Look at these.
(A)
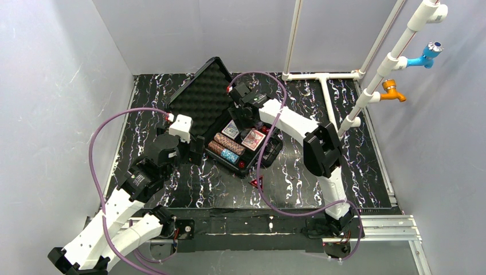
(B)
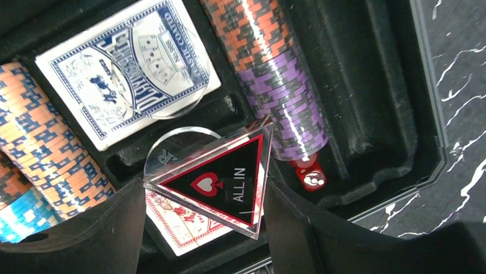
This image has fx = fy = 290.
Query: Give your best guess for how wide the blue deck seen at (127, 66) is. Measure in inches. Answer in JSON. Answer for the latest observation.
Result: {"value_in": 2.5}
